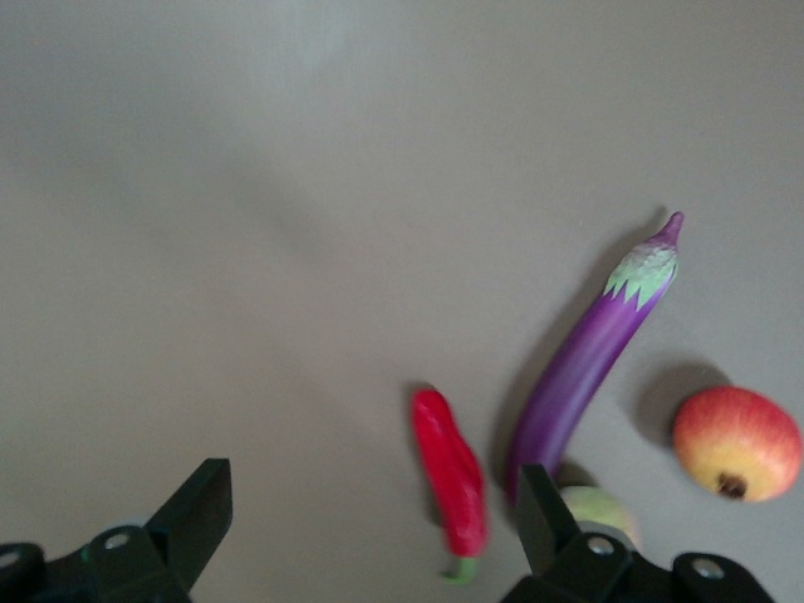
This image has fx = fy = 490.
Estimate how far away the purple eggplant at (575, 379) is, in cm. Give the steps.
Physical size: about 24.7 cm
Opposite edges: (507, 490), (678, 212)
Size in pixels = sqrt((678 - 507)^2 + (490 - 212)^2) = 326 px
Distance = focal length * physical size / size in pixels = 490 * 24.7 / 326 = 37.1 cm
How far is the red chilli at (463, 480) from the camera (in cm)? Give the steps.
Physical size: about 4.0 cm
Opposite edges: (432, 488), (482, 477)
Size in pixels = sqrt((482 - 432)^2 + (488 - 477)^2) = 51 px
Distance = focal length * physical size / size in pixels = 490 * 4.0 / 51 = 38.4 cm
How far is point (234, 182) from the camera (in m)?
0.357
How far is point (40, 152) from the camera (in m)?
0.353
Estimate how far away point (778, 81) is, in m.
0.345
